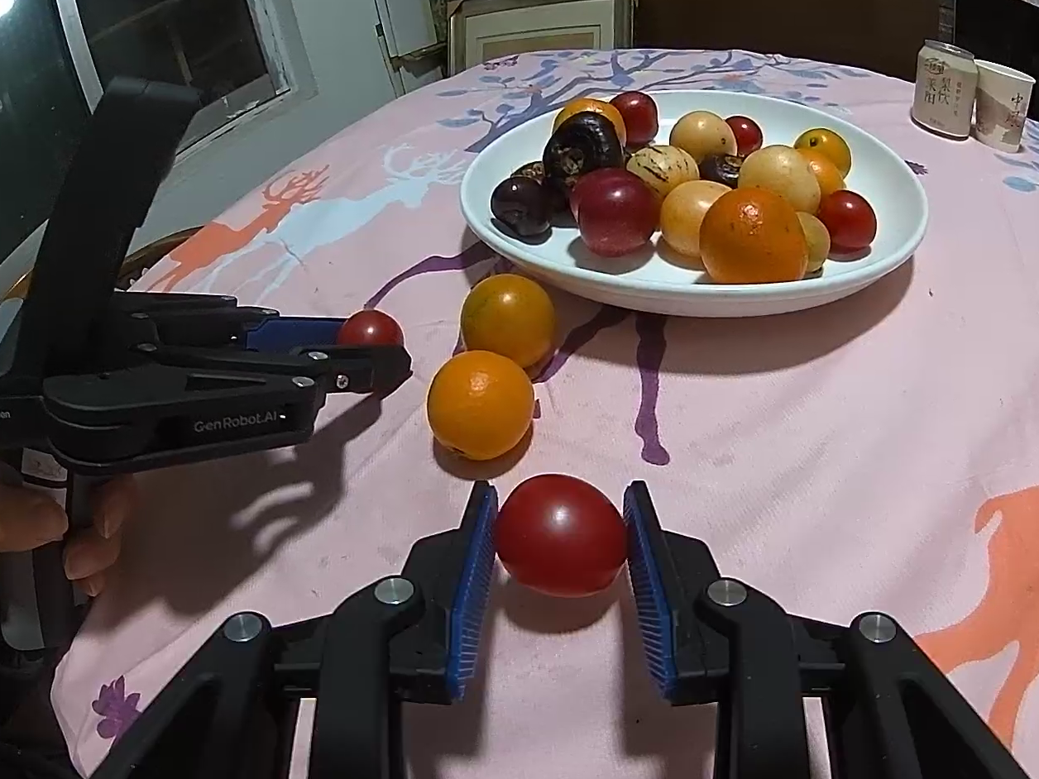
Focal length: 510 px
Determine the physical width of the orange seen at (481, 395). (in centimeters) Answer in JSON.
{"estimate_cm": 3.5}
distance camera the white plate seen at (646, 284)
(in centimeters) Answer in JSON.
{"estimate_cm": 17.3}
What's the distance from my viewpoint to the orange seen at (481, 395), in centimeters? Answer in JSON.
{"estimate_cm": 16.0}
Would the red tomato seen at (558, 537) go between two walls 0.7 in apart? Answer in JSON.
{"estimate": false}
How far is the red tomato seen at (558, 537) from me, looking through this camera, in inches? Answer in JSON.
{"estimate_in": 4.2}
